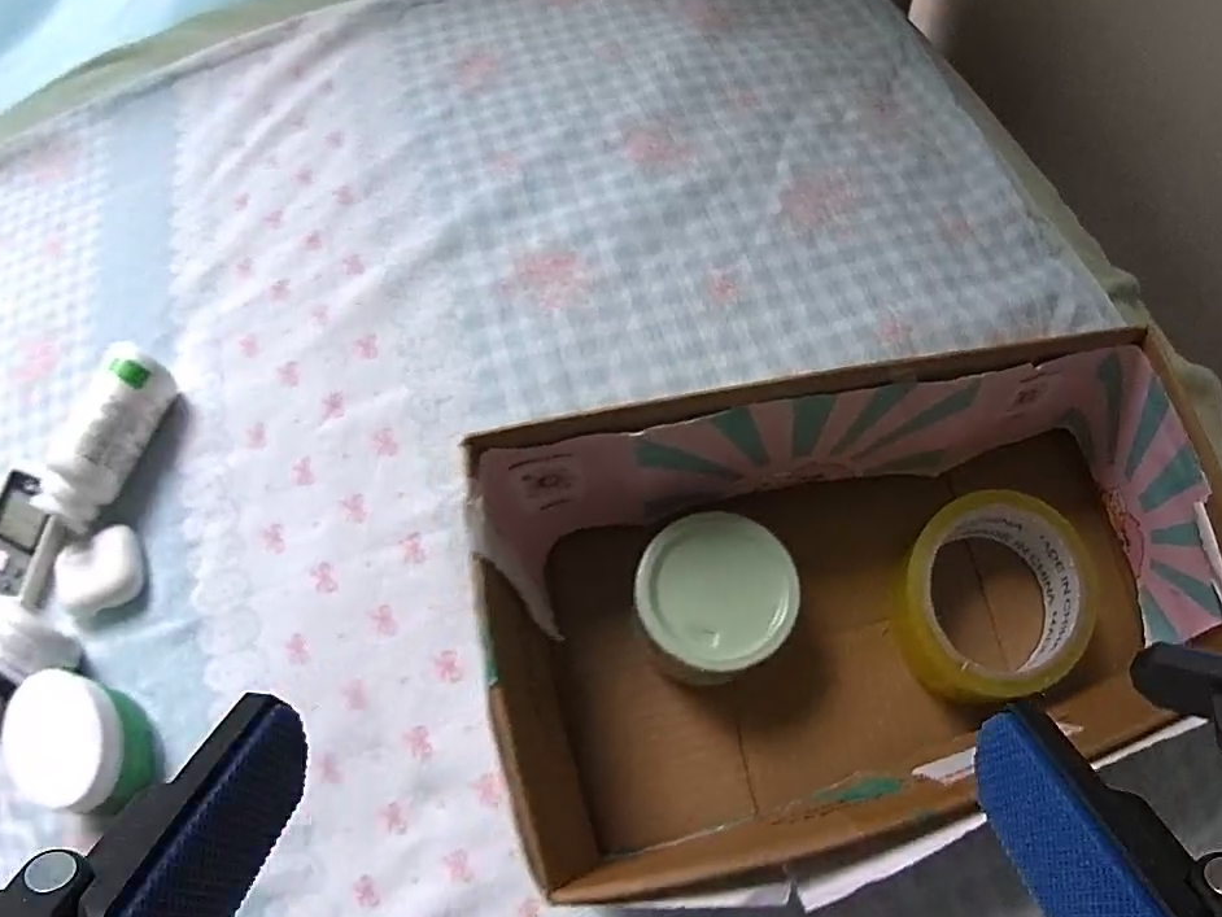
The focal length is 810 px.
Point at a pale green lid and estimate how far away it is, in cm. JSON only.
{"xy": [715, 593], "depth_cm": 33.4}
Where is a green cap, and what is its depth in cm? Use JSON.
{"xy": [134, 750], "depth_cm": 31.7}
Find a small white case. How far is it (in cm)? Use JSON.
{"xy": [97, 567], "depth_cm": 36.1}
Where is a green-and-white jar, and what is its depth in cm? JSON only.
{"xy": [71, 741], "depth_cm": 29.1}
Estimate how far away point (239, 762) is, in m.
0.089
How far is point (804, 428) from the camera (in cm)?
33.7
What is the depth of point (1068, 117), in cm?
63.7
